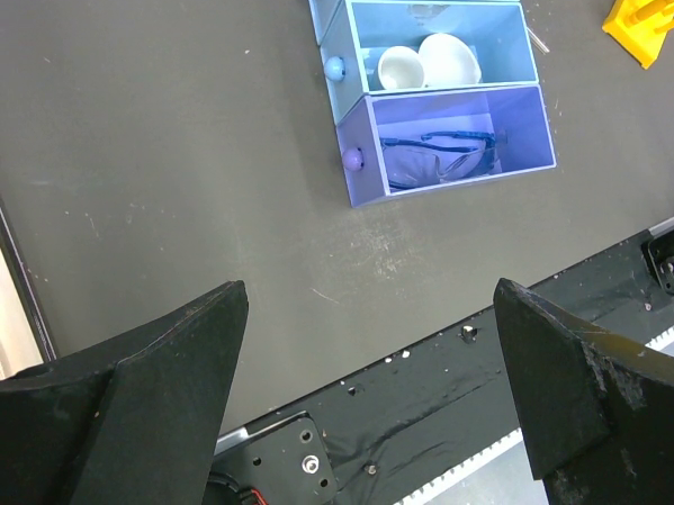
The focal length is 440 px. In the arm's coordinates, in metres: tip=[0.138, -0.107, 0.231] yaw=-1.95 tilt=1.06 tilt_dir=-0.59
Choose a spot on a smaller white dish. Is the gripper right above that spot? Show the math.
Smaller white dish: at (401, 71)
Where the gripper would land: (276, 297)
Offset right in the picture ≈ 0.096 m
Offset up in the picture ≈ 0.192 m
Picture right, in the arm's axes = (cos(yaw), sin(yaw)) = (cos(-1.95), sin(-1.95)) = (-0.370, -0.929)
Picture up, in the arm's axes = (-sin(yaw), cos(yaw)) = (0.929, -0.370)
Move = offset right × picture right + offset up × picture up = 0.096 × (-0.370, -0.929) + 0.192 × (0.929, -0.370) = (0.143, -0.160) m
Target = tip + move = (0.138, -0.107) + (0.143, -0.160) = (0.281, -0.267) m
Distance to move = √(0.143² + (-0.160)²) = 0.215 m
Lined up (within 0.02 m)? 0.215 ≥ 0.02, so no
